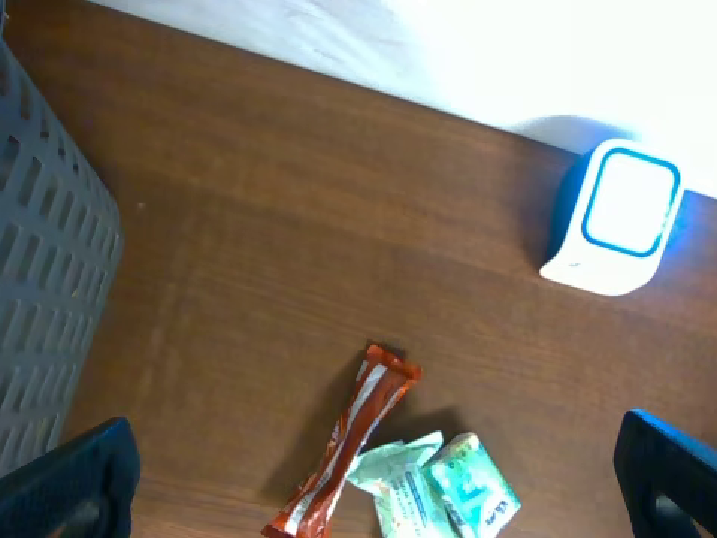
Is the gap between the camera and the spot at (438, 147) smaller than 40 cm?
no
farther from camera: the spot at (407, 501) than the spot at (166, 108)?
no
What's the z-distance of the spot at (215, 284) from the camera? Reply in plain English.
The spot at (215, 284) sits about 44.6 cm away.
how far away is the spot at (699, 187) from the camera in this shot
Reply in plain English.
Estimated at 50.3 cm.
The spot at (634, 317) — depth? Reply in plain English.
It's 47.9 cm away.
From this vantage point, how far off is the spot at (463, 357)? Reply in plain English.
That's 45.3 cm.
